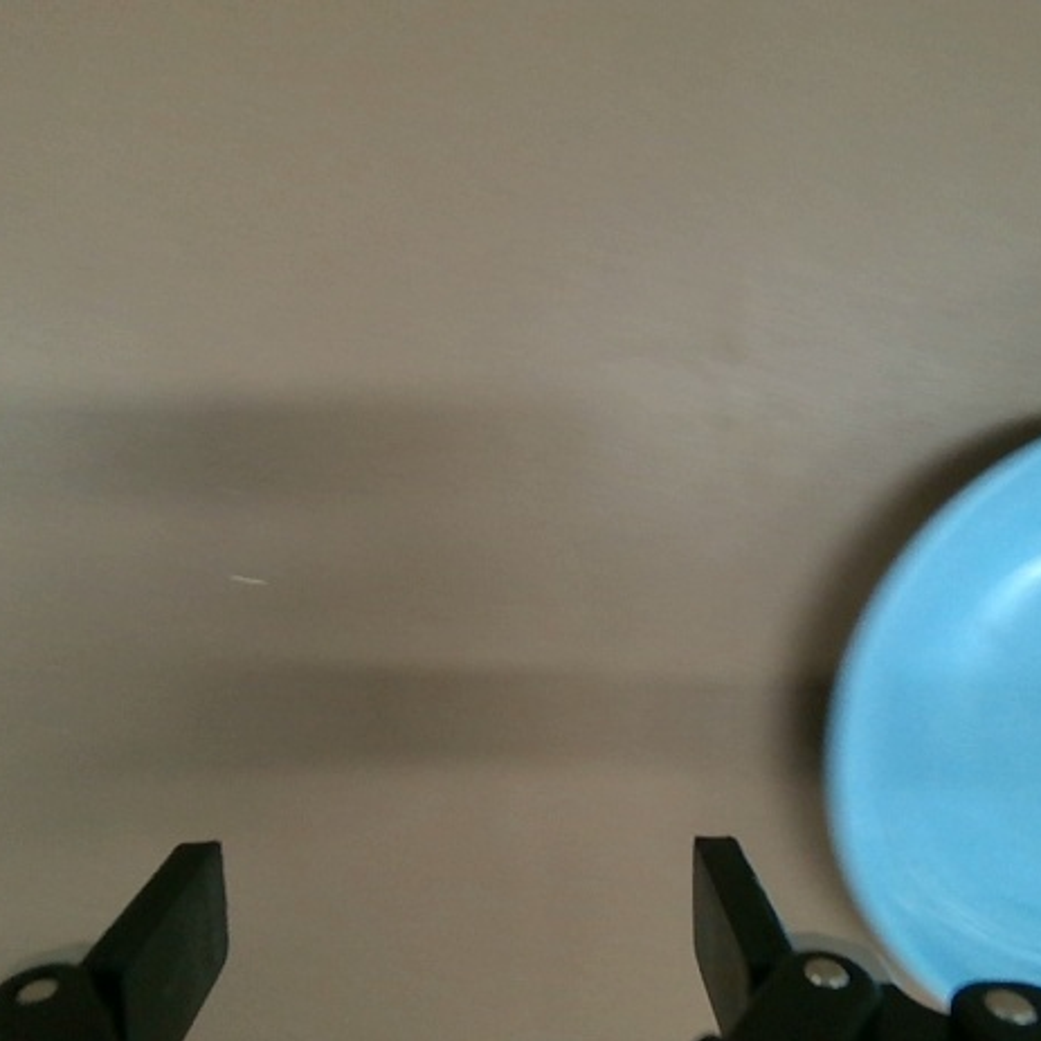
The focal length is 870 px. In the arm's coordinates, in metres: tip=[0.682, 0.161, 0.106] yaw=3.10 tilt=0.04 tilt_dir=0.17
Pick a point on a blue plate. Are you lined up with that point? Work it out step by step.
Blue plate: pixel (1037, 662)
Spot straight below the gripper: (490, 691)
Error right in the picture ≈ 0.166 m
Error up in the picture ≈ 0.009 m
Picture right, in the arm's axes = (cos(yaw), sin(yaw)) = (cos(3.10), sin(3.10)) = (-0.999, 0.042)
Picture up, in the arm's axes = (-sin(yaw), cos(yaw)) = (-0.042, -0.999)
Move = error right × picture right + error up × picture up = 0.166 × (-0.999, 0.042) + 0.009 × (-0.042, -0.999) = (-0.166, -0.002) m
New position = tip + move = (0.682, 0.161) + (-0.166, -0.002) = (0.516, 0.159) m
Distance to move = √((-0.166)² + (-0.002)²) = 0.166 m
Lined up (within 0.02 m)? 0.166 ≥ 0.02, so no
